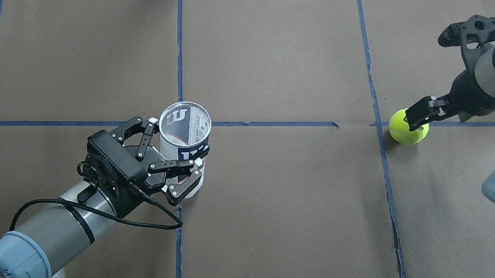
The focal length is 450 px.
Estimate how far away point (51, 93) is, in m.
0.925
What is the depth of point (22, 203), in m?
0.831
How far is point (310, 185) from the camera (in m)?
0.856
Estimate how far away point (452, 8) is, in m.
1.000
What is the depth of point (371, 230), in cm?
82.4
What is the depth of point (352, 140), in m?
0.893
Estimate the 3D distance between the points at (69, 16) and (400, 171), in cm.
76.2
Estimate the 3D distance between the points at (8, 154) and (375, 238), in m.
0.707
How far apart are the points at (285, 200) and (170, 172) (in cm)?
28.4
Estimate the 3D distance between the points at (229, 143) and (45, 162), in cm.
35.9
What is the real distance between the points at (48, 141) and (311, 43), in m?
0.590
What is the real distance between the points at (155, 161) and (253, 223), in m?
0.270
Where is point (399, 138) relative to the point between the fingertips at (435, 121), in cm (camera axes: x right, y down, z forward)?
-2.9, 2.4, 7.5
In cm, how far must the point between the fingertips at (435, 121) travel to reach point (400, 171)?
11.7
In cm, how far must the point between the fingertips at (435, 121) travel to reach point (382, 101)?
14.7
